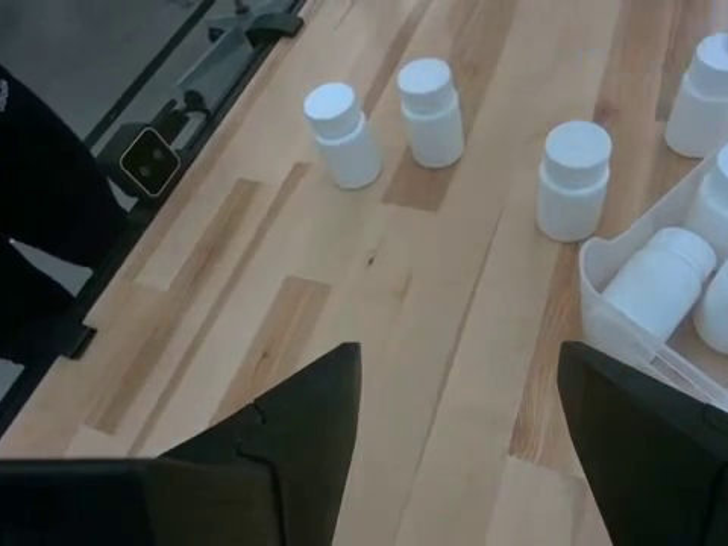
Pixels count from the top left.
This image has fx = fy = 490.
1. I'm curious, is the bottle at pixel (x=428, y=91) wider than 0.07 metres? Format: JSON
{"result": false}
2. If the gripper fingers can only open to 0.065 metres, is the white cap at pixel (x=332, y=112) too wide to fit between them? Format: JSON
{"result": false}
3. The bottle at pixel (x=428, y=91) needs to end up where the white cap at pixel (x=332, y=112) is; how far left/right, up/down and forward/back should it go by the camera's axes? Answer in metres. Positive means right and down and forward. Format: JSON
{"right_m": -0.063, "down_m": 0.012, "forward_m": 0.006}
